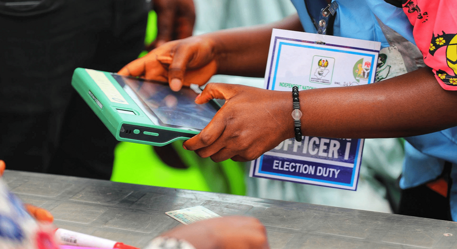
Q1. How far away from the viewer does the teal handheld device at x=142, y=107 sit (m)? Answer in a sentence.
A1. The distance between the lens and the teal handheld device at x=142, y=107 is 0.80 m.

Q2. need width of the id badge card at x=314, y=74
Measure in m. Answer in a sentence.
A2. For the id badge card at x=314, y=74, the width is 0.14 m.

Q3. The green device casing is how far from the camera (m)? Answer in a sentence.
A3. The distance between the camera and the green device casing comes out to 0.79 m.

Q4. how long the beaded bracelet is (m)? Answer in a sentence.
A4. The estimate for the length of the beaded bracelet is 0.07 m.

